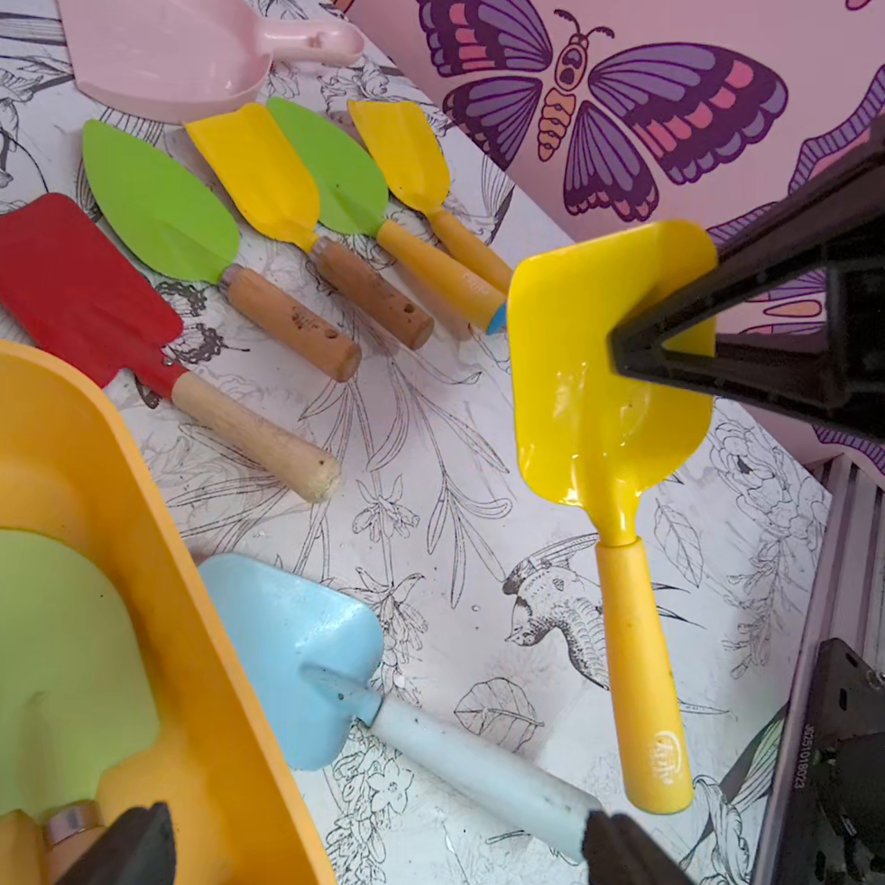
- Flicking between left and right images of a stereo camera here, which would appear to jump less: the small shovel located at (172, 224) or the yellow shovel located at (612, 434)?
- the small shovel
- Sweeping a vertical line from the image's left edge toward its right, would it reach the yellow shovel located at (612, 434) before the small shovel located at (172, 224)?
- no
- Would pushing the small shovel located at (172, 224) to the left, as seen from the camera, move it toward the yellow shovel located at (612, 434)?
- no
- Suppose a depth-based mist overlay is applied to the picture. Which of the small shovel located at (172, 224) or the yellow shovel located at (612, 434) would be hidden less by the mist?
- the yellow shovel
